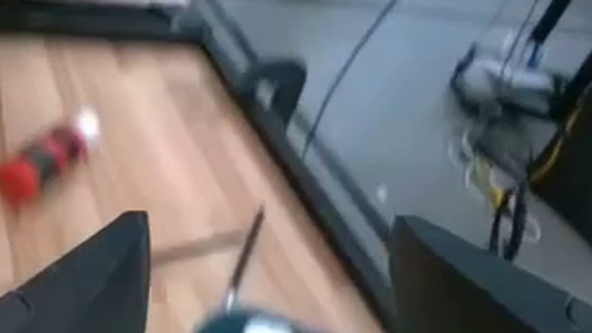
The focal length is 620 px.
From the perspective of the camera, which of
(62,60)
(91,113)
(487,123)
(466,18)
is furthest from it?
(466,18)

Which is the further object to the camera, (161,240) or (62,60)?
(62,60)

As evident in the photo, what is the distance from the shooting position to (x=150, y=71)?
2.081 feet

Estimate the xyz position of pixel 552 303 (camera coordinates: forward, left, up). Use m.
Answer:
(0.076, -0.030, -0.016)

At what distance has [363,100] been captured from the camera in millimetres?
2655

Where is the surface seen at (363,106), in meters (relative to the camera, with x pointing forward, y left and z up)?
(2.609, -0.267, 0.248)

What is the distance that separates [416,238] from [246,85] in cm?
55.6

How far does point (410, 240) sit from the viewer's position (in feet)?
0.32

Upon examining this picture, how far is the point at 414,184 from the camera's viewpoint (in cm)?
227.7

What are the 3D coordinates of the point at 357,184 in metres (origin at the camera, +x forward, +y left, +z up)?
(2.143, -0.200, -0.062)

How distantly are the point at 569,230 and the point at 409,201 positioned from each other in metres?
0.66

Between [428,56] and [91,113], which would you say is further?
[428,56]

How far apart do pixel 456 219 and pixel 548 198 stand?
1.614ft

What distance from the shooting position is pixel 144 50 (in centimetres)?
66.0

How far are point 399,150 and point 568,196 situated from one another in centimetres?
63.7

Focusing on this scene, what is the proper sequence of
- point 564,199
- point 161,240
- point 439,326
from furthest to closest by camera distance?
point 564,199 > point 161,240 > point 439,326

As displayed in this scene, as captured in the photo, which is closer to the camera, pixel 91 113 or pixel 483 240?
pixel 91 113

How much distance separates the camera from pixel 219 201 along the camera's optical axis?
518 mm

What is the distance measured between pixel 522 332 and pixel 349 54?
2.94 m

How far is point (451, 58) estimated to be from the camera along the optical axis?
3358mm

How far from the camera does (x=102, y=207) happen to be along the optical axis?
461mm

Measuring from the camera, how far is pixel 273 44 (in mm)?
2756

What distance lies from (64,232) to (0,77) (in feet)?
0.64
